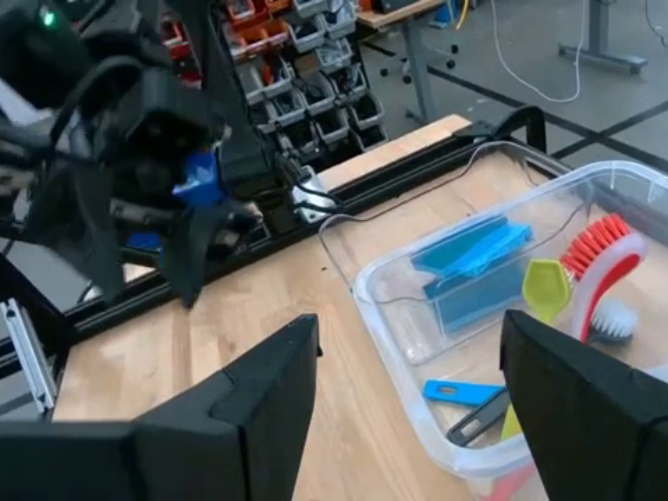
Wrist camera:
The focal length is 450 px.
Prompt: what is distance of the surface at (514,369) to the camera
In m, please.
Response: 0.094 m.

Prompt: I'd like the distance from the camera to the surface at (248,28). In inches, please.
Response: 82.6 in, roughly.

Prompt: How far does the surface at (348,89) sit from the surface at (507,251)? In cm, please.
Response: Around 202.8 cm.

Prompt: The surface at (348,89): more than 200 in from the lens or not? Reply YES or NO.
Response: NO

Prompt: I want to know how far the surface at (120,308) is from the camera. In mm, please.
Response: Depth: 684 mm.

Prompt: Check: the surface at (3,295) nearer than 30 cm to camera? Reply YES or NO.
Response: NO

